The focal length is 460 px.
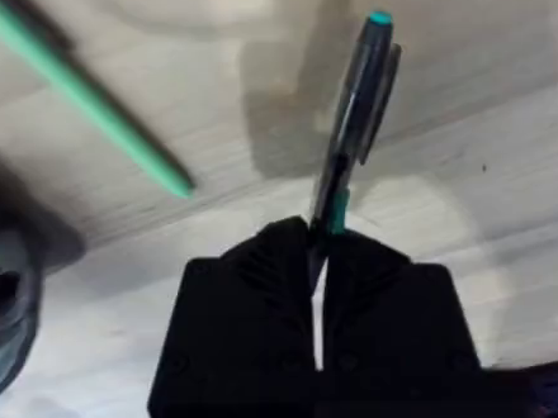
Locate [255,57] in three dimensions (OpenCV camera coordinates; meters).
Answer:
(-0.010, -0.063, 0.193)

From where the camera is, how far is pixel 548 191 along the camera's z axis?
23.3cm

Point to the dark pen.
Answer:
[355, 108]

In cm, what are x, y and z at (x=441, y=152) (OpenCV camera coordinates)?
(8.0, -2.8, 22.1)

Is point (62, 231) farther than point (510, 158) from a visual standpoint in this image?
Yes

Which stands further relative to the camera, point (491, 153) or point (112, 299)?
point (112, 299)

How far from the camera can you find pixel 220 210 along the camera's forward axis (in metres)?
0.26

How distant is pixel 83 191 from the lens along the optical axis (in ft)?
0.82

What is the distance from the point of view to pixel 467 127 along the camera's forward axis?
0.688 feet

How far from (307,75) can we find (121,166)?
10.5 centimetres

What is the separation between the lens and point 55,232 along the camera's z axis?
272 millimetres

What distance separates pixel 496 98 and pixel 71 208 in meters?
0.22

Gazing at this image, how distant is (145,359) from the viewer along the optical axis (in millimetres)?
363

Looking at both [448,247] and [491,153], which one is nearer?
[491,153]

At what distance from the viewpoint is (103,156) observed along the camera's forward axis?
0.23 m

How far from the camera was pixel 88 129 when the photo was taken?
0.22 m

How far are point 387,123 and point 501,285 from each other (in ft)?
0.49

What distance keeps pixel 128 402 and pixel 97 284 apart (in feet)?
0.53
